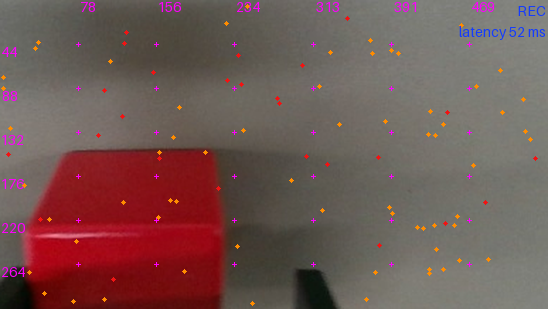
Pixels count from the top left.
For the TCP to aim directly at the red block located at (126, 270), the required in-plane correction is 0.008 m left and 0.018 m up.
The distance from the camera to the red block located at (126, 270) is 0.136 m.
